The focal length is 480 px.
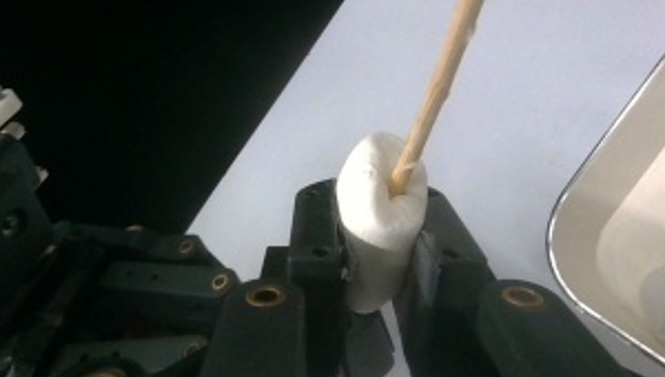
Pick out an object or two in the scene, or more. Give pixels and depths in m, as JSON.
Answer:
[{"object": "marshmallow", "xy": [380, 216], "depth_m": 0.088}]

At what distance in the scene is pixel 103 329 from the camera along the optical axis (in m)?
0.142

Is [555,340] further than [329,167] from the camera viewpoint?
No

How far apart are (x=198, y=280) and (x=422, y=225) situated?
0.075 metres

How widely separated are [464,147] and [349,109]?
0.374ft

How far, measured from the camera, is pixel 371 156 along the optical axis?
0.309 ft

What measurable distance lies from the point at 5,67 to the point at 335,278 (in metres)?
0.971

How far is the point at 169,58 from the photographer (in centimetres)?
88.2

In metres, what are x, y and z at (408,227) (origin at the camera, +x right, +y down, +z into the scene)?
(0.014, 0.007, 0.088)

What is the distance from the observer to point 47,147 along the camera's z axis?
888mm

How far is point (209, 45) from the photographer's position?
2.927ft

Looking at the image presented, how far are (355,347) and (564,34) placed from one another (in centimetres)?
17.3

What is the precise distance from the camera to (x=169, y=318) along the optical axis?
5.51 inches

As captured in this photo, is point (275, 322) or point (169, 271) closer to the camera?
point (275, 322)

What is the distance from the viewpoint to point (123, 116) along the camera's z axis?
90.2 centimetres

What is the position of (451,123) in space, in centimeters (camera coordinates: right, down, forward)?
(5.9, -3.3, 24.4)

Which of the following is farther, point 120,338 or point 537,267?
point 537,267

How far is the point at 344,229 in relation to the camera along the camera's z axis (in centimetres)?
9.1
